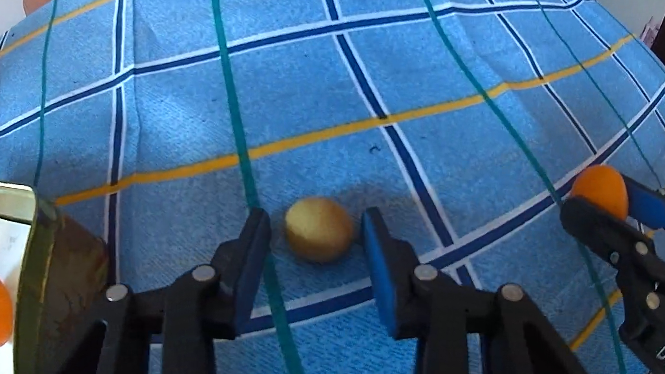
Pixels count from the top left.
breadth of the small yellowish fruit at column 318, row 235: 2.8 cm.
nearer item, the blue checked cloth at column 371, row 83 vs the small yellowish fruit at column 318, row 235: The small yellowish fruit.
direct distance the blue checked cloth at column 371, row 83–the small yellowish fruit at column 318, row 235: 10.4 cm.
